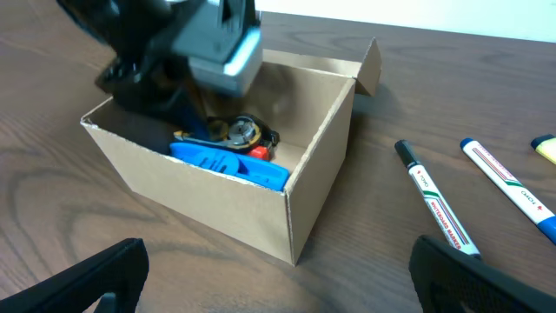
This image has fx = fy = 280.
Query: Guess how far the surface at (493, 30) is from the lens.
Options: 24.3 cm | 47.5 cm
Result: 47.5 cm
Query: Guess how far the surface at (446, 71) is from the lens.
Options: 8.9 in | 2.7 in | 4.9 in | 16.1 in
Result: 16.1 in
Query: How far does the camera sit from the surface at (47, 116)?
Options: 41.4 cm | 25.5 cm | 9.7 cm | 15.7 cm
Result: 41.4 cm
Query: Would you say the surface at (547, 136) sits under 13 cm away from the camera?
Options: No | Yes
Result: No
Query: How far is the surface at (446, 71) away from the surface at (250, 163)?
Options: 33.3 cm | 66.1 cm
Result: 33.3 cm
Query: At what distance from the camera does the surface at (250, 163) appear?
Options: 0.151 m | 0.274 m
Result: 0.274 m
